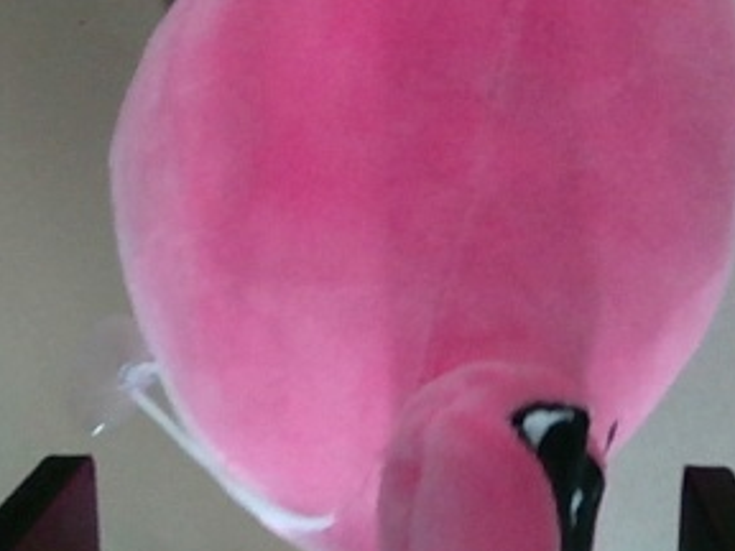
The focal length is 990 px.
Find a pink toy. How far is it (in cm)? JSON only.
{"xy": [430, 154], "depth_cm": 16.2}
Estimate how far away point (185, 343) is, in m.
0.18
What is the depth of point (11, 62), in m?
0.31
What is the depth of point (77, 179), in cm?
33.5
